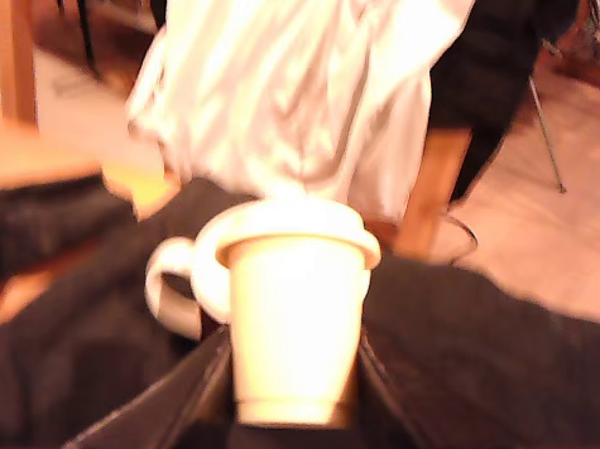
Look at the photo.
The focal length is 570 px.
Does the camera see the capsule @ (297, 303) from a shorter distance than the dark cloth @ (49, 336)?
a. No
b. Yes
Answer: b. Yes
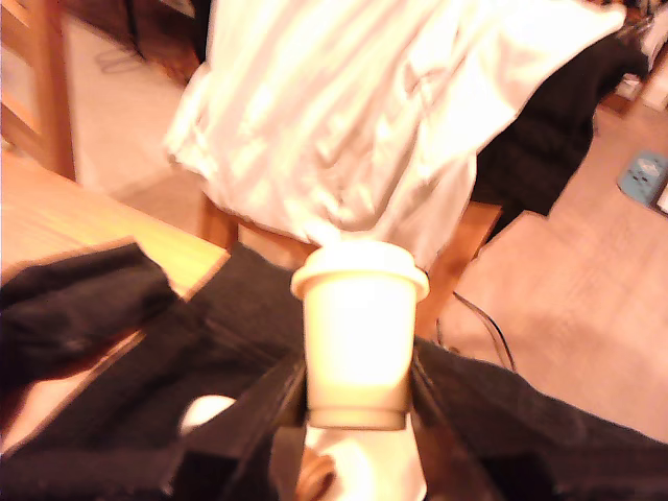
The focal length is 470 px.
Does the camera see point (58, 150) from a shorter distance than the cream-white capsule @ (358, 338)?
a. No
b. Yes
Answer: a. No
